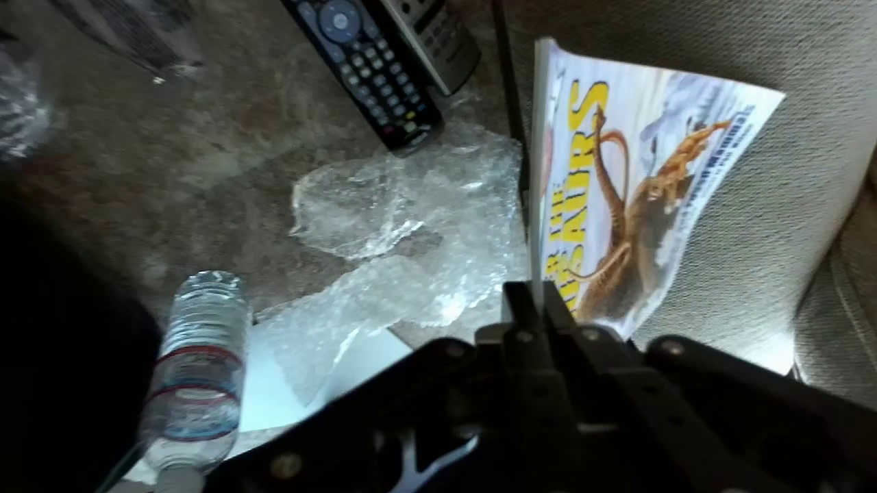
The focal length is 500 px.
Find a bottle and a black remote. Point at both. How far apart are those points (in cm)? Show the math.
Bottle: pixel (190, 420), depth ≈ 35.8 cm
Black remote: pixel (360, 48), depth ≈ 31.4 cm
Offset in the image plane ≈ 27.8 cm
Depth offset = 35.8 − 31.4 = 4.4 cm
Straight-line distance = √(offset in the image plane² + depth offset²) = √(27.8² + 4.4²) = 28.1 cm
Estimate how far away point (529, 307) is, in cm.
14.7
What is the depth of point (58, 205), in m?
0.374
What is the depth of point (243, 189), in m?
0.397
